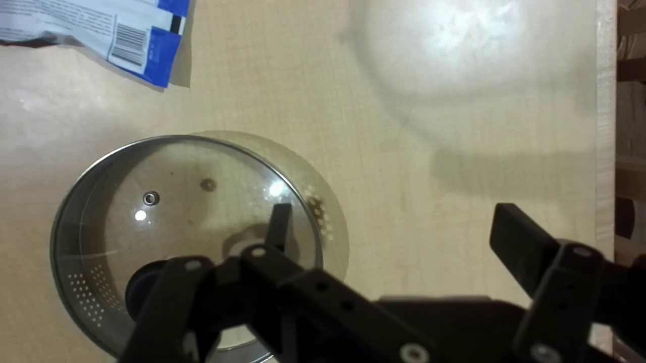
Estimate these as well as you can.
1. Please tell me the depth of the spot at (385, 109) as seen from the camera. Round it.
30 cm
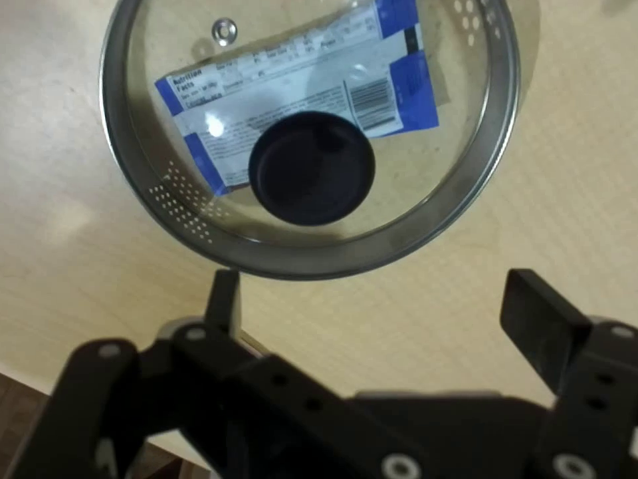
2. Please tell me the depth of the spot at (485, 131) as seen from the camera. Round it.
28 cm
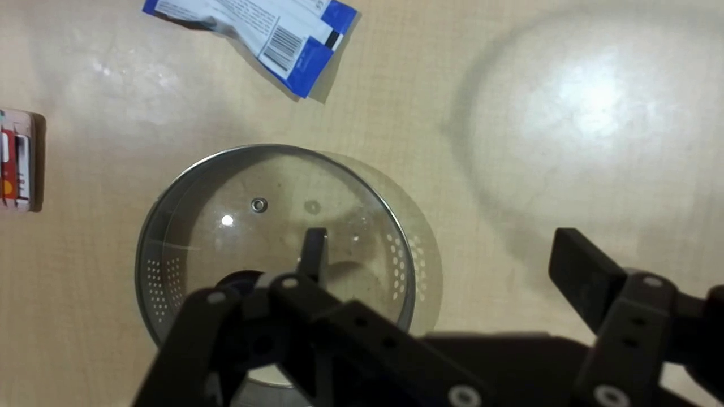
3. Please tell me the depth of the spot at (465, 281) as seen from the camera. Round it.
32 cm
